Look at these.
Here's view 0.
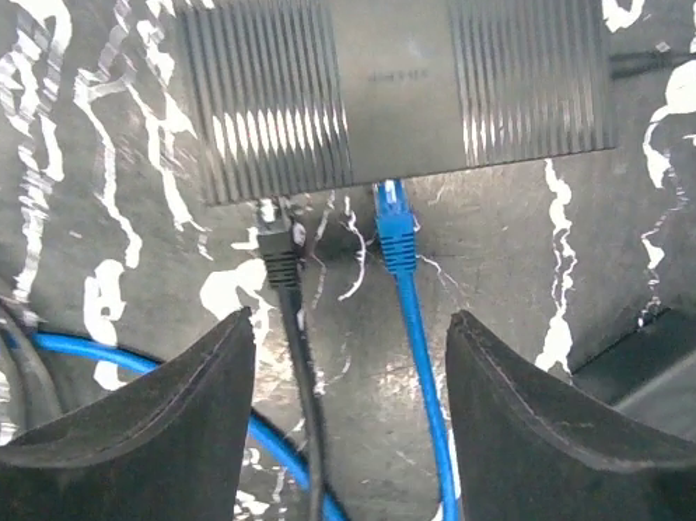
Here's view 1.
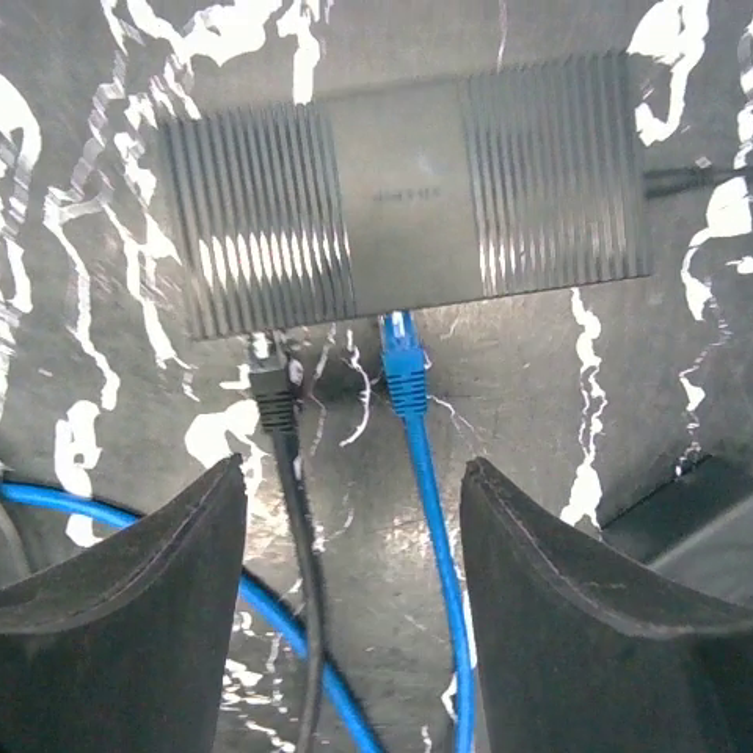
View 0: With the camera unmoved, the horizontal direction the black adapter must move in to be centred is left.
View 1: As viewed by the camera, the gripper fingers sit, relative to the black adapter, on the left.
